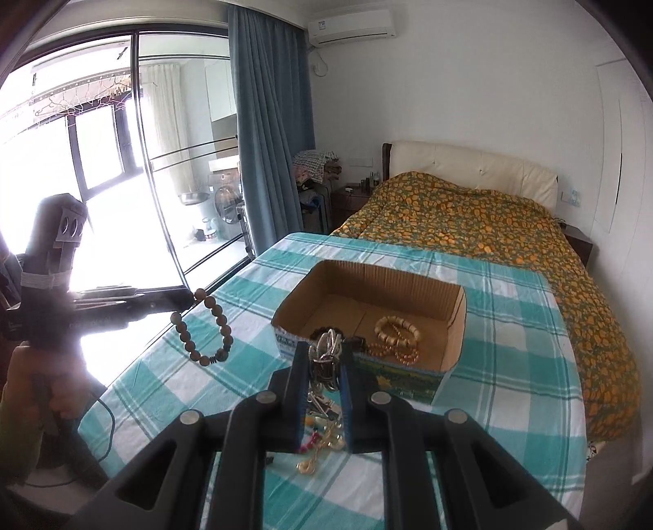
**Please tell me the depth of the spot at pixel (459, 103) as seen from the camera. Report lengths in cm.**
155.2 cm

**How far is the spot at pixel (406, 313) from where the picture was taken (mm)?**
487 mm

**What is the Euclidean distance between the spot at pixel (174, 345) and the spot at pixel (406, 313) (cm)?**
49.5 cm

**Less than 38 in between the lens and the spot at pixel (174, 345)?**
yes

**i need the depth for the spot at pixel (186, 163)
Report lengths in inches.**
100.9 in

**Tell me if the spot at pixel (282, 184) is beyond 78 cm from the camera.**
yes

